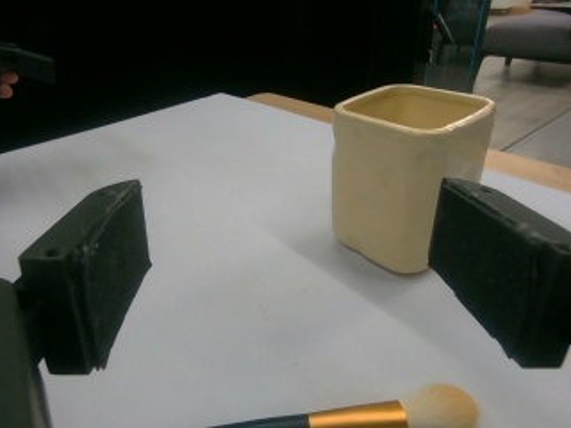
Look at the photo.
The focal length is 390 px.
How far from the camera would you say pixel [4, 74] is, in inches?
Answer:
14.6 inches.
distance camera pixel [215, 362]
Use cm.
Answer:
22.4 centimetres.
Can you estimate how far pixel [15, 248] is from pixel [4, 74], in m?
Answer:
0.181 metres.
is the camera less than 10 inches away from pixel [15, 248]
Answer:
Nope.
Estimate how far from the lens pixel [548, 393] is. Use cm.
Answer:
20.0 centimetres.
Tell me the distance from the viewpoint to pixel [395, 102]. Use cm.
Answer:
30.2 centimetres.
